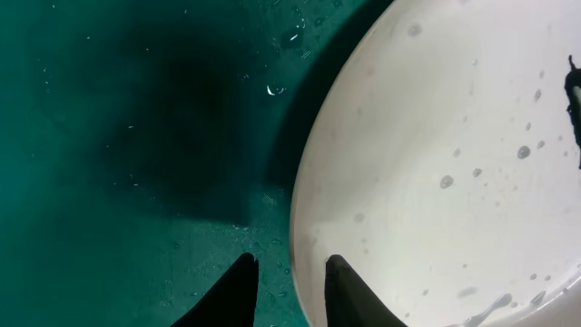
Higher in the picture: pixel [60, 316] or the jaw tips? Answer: The jaw tips.
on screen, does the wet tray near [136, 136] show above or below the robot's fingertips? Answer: Above.
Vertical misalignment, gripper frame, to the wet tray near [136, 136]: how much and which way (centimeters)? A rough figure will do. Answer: Up by 4 centimetres.
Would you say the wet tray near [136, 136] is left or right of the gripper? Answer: Left.
